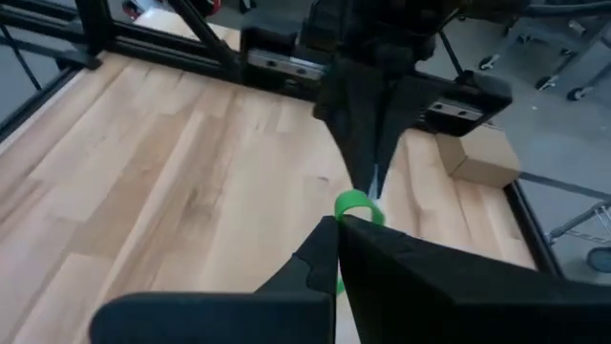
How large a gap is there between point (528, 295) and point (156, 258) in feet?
1.14

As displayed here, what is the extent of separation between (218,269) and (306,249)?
0.28 m

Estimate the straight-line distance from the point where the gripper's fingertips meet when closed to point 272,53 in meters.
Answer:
0.13

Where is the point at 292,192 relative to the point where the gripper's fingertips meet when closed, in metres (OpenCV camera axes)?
(-0.030, 0.007, 0.314)

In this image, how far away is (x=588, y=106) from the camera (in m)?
2.79

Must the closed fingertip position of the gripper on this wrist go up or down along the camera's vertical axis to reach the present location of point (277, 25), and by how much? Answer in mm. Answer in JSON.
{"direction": "up", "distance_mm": 105}

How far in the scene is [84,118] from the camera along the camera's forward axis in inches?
16.41

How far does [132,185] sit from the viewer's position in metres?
0.37

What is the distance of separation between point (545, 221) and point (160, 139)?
1.93 meters

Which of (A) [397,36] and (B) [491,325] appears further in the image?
(A) [397,36]

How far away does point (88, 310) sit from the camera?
0.918ft

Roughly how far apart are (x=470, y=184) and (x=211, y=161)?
1.389 feet

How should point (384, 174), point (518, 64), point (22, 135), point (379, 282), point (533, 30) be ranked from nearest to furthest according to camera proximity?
1. point (379, 282)
2. point (384, 174)
3. point (22, 135)
4. point (533, 30)
5. point (518, 64)

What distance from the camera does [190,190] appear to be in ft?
1.27

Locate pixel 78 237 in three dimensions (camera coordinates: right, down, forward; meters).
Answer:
(-0.237, 0.066, 0.318)

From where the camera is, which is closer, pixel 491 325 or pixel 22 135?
pixel 491 325

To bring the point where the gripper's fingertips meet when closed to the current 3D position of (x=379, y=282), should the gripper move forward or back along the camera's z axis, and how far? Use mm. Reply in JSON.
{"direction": "back", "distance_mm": 47}

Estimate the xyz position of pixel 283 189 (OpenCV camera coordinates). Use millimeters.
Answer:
(-33, 21, 422)

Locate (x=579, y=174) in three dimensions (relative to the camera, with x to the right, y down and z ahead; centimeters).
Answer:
(179.9, 0.1, 202.5)

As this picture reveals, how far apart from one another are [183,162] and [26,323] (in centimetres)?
21.9

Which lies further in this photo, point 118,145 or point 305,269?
point 118,145

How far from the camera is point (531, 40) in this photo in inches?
140.09

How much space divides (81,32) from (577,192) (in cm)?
248.5

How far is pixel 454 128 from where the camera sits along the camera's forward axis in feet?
0.80

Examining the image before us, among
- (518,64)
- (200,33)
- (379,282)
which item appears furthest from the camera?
(518,64)

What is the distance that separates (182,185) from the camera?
0.39 metres

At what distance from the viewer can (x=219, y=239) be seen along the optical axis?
35.4cm
